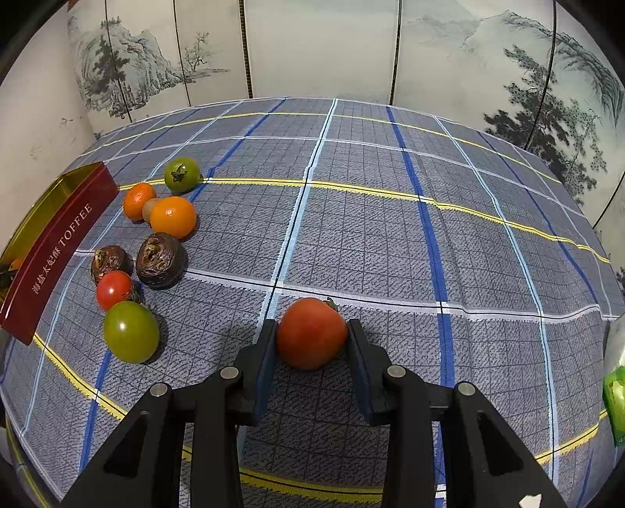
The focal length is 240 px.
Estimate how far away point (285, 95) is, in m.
0.686
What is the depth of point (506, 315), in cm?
12.4
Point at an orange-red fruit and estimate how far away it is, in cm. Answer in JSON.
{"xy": [311, 334], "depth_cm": 9.9}
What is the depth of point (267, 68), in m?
0.606
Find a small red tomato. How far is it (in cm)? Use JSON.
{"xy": [116, 288], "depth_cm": 11.6}
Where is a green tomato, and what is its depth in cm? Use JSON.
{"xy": [131, 328], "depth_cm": 9.5}
